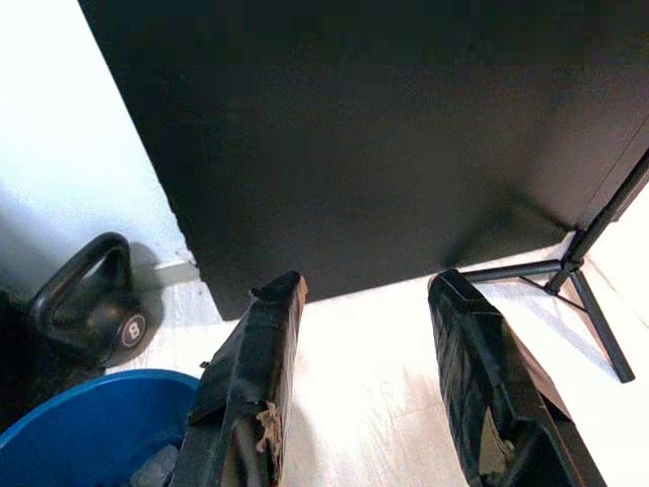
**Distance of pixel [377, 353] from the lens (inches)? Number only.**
31.7

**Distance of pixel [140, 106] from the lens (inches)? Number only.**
18.8

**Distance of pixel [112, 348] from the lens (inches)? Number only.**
29.7

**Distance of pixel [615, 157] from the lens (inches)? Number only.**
30.2

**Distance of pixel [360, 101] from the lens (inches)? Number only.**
21.2

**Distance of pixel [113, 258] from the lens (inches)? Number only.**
29.5

